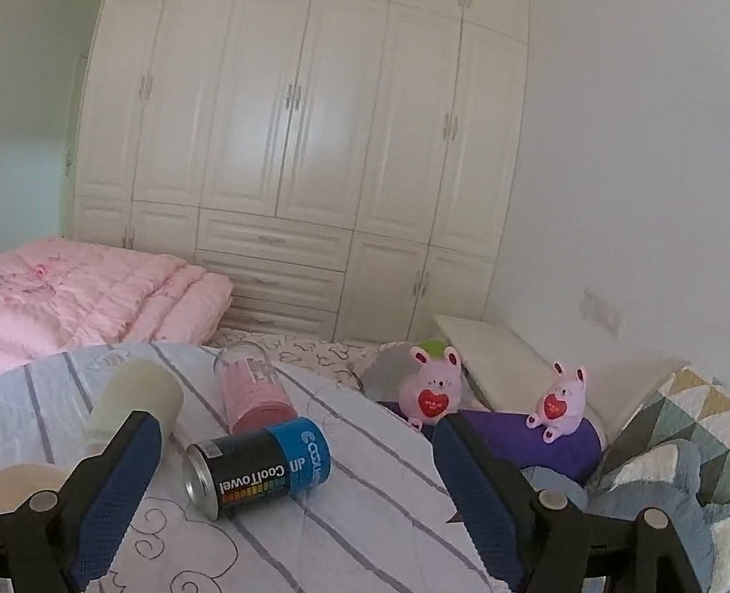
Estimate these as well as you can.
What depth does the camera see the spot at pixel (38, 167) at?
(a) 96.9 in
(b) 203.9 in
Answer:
a
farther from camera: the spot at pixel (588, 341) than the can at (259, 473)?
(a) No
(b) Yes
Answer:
b
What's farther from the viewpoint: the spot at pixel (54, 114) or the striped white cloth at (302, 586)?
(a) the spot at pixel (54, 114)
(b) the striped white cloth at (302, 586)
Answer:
a
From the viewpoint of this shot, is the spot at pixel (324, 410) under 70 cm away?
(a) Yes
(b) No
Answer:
a
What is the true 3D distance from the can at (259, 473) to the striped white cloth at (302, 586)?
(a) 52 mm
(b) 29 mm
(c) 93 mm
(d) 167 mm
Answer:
c
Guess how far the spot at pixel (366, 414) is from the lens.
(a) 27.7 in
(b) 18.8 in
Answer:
b
